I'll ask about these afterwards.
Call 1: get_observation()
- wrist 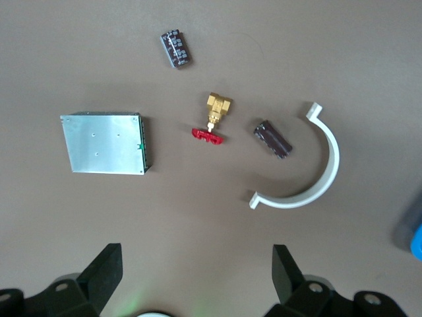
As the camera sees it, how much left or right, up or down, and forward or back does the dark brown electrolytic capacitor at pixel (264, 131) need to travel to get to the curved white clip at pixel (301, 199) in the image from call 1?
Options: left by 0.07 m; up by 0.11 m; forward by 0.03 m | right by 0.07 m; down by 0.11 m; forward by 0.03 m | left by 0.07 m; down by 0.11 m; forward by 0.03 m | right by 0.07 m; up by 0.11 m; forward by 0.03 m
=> right by 0.07 m; down by 0.11 m; forward by 0.03 m
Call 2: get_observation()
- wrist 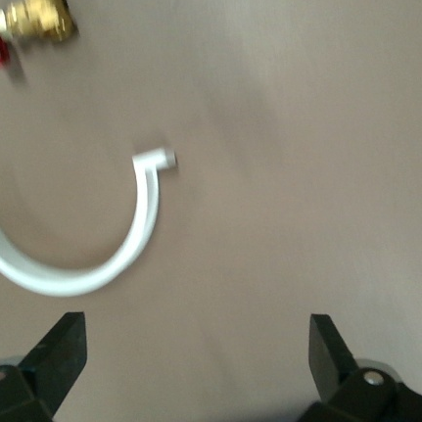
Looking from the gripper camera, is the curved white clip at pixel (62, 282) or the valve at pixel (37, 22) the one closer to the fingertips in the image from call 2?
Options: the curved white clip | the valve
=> the curved white clip
